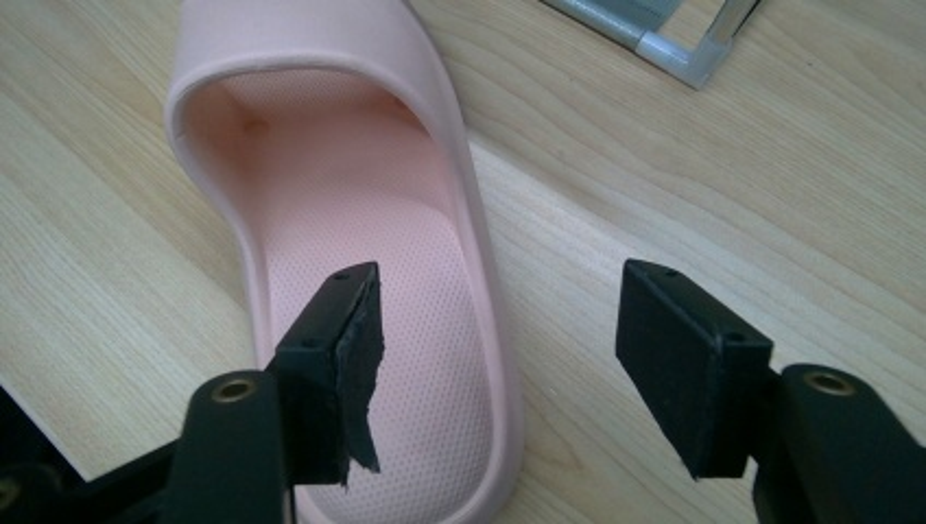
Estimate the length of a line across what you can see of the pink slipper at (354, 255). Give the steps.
Actual size: about 8.7 cm
Opposite edges: (246, 280), (486, 227)
Size in pixels = sqrt((486 - 246)^2 + (280 - 227)^2) = 246 px
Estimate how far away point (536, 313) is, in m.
0.191
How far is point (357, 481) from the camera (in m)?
0.144
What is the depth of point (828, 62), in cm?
22.6
